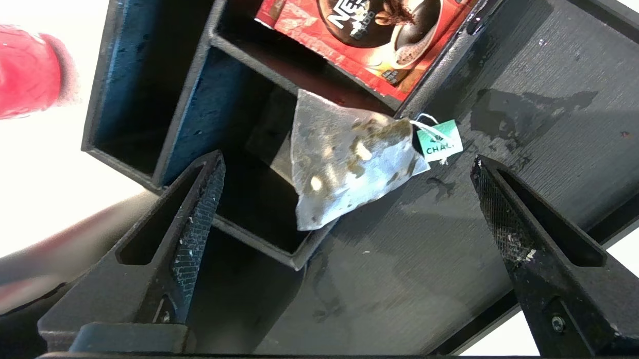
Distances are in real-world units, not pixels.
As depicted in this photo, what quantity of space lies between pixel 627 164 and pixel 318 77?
0.15 m

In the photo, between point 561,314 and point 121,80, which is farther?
point 121,80

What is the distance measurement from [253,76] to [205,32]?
47mm

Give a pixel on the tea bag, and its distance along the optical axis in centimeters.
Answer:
(347, 156), 10.8 centimeters

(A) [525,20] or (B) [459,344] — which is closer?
(A) [525,20]

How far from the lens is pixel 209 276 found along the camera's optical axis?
0.17 m

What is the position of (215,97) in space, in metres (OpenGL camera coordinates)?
(-0.047, 0.037, -0.153)

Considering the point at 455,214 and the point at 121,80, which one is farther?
the point at 455,214

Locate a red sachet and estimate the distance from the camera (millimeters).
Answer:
(372, 27), 142 millimeters

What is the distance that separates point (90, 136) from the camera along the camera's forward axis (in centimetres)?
15.2

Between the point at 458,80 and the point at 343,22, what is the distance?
70 mm

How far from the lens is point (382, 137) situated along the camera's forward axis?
99mm

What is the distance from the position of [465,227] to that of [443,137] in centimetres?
5.8

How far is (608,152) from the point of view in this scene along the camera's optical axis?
16.0 centimetres

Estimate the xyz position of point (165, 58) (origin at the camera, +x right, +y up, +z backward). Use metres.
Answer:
(-0.072, 0.057, -0.157)

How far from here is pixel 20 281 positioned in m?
0.12

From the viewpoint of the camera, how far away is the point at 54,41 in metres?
0.27

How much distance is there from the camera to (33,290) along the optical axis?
0.12m

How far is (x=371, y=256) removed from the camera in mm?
228
